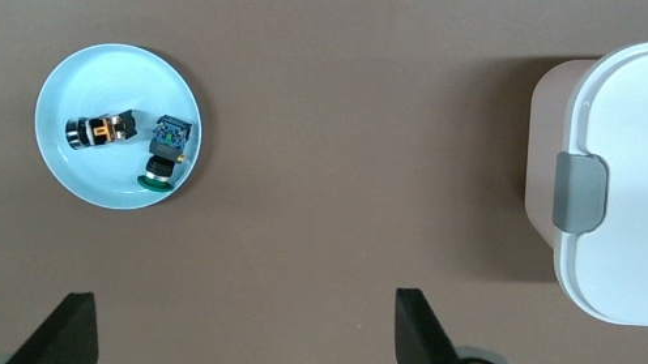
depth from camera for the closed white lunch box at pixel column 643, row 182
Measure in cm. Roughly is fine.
40 centimetres
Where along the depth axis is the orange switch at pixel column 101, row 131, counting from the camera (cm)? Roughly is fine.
53 centimetres
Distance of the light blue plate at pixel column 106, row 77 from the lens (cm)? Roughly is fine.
56 centimetres
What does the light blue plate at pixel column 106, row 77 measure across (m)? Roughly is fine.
0.19 metres
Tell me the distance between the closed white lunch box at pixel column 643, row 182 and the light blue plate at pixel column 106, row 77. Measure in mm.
515 millimetres
